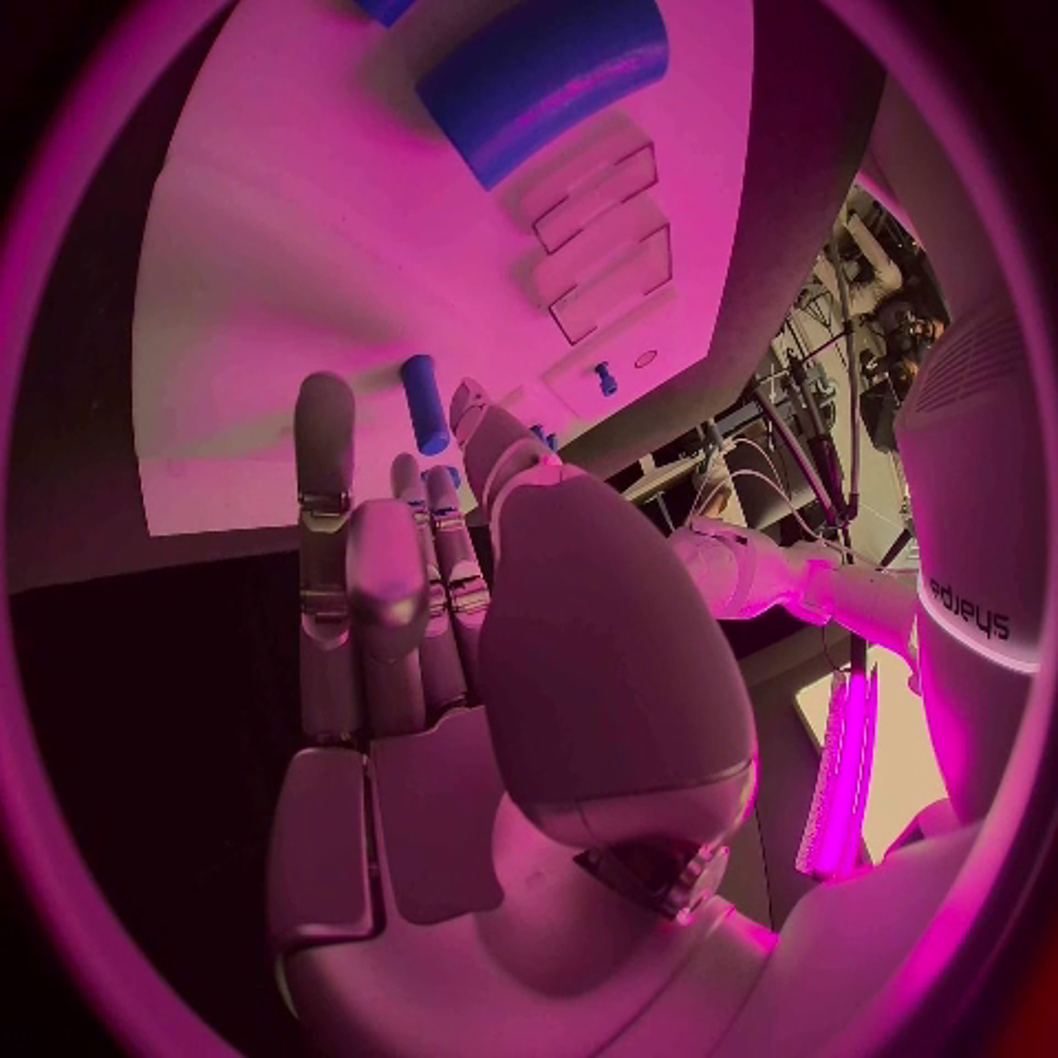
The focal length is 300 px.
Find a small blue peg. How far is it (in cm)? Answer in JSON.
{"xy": [424, 402], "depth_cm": 12.6}
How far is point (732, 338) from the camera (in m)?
0.273
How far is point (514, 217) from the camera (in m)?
0.095
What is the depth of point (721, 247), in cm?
13.5
